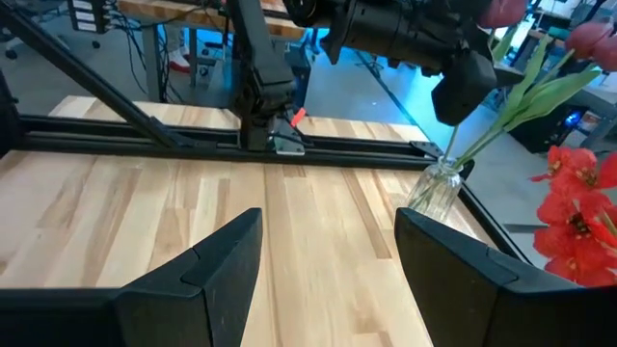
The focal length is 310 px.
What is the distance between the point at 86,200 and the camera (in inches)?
16.09

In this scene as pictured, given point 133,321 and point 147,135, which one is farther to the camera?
point 147,135

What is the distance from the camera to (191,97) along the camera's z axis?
2373mm

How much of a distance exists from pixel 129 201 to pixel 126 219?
33 millimetres

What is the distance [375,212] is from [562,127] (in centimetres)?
302.7

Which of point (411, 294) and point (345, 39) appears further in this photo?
point (411, 294)

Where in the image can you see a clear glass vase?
(439, 188)

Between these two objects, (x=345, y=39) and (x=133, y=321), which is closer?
(x=133, y=321)

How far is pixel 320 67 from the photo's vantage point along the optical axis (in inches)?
139.13

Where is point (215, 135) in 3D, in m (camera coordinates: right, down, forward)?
(-0.162, -0.062, 0.559)

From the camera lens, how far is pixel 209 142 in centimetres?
53.4

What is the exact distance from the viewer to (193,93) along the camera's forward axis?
243.6 cm

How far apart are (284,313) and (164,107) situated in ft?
1.622

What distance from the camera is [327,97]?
290.6 centimetres

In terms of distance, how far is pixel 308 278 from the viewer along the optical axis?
375 mm

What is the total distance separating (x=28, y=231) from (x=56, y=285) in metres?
0.091

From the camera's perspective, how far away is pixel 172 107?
644 mm

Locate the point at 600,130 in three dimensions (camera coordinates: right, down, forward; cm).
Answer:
(238.8, -32.1, 251.0)
